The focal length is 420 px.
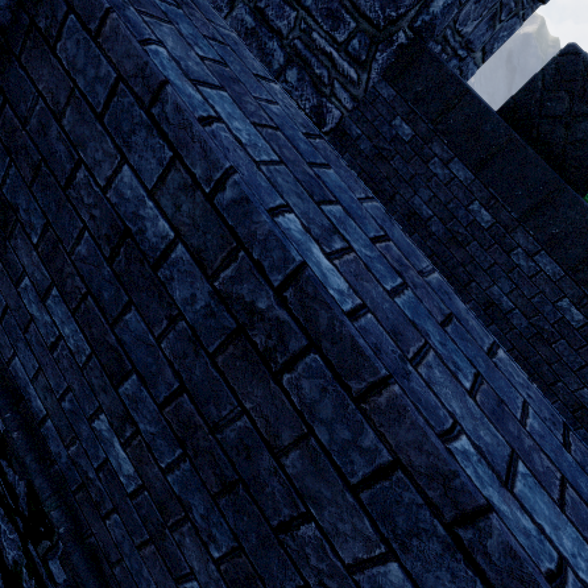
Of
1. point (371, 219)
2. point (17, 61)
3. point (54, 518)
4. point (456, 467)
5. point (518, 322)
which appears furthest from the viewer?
point (518, 322)

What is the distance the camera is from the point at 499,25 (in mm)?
5702

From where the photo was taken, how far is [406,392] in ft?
4.54

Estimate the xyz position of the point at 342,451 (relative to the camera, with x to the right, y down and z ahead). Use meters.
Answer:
(0.18, 0.55, 1.56)

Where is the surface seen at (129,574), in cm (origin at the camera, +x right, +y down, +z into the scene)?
(-91, 154, 261)

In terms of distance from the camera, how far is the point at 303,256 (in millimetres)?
1482

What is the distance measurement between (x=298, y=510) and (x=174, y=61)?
1.89 m

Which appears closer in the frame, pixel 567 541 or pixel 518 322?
pixel 567 541

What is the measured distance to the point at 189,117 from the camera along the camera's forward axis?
1.60 meters

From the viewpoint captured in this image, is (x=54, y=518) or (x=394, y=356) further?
(x=54, y=518)

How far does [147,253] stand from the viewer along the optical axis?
75.7 inches

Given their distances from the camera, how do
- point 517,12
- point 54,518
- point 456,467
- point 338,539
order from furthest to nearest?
point 517,12
point 54,518
point 338,539
point 456,467

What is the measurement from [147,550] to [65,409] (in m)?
0.90

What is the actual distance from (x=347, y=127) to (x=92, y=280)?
3824 millimetres

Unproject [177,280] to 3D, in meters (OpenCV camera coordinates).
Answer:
(-0.50, -0.07, 1.85)

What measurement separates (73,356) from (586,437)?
479 centimetres

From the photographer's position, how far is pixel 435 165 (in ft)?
14.9

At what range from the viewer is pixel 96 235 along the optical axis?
2.10 metres

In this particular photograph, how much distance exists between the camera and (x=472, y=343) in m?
1.86

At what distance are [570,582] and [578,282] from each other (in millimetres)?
3580

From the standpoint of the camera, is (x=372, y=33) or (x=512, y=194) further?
(x=372, y=33)

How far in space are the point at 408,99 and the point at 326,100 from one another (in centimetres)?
105

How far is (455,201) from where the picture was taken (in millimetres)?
4512
